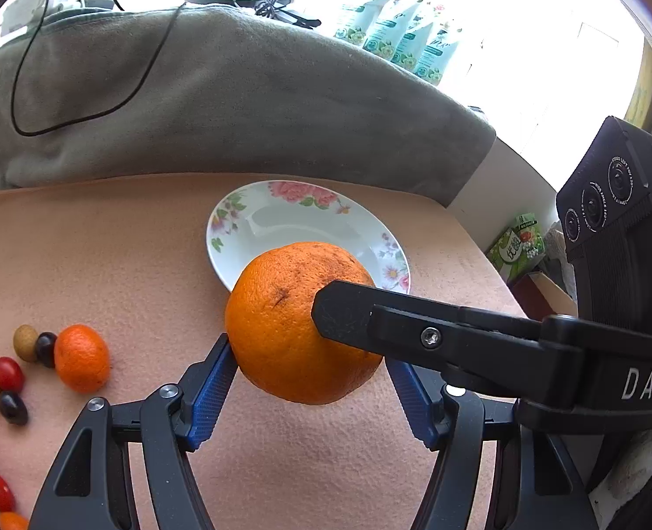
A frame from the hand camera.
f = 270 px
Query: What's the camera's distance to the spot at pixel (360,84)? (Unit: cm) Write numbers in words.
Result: Twenty-four centimetres
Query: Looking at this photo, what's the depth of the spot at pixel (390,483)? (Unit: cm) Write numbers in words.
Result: Thirteen centimetres
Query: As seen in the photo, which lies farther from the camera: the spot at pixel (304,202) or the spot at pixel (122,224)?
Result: The spot at pixel (304,202)
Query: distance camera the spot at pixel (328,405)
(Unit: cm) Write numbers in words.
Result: Sixteen centimetres
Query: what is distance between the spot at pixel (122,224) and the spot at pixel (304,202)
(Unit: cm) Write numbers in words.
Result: Eighteen centimetres
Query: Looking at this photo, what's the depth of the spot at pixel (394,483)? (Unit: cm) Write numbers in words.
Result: Thirteen centimetres
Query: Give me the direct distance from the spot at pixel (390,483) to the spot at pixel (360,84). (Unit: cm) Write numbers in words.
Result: Thirty-five centimetres
